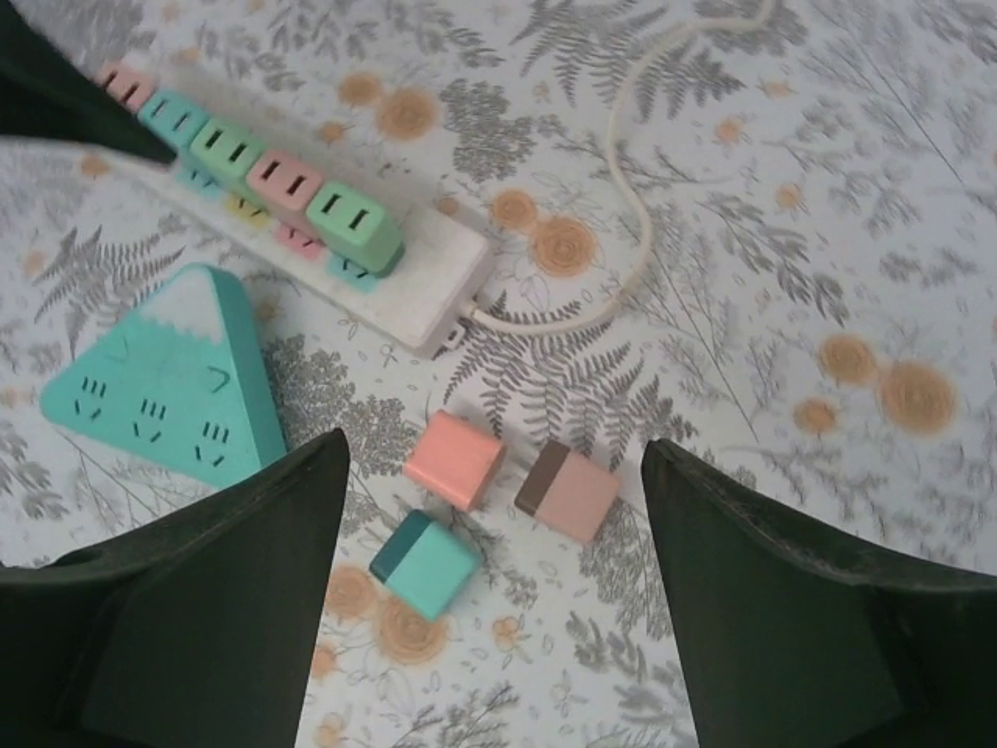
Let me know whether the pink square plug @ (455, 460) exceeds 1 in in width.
Yes
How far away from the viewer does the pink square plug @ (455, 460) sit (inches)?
12.8 in
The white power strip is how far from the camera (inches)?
13.7 in
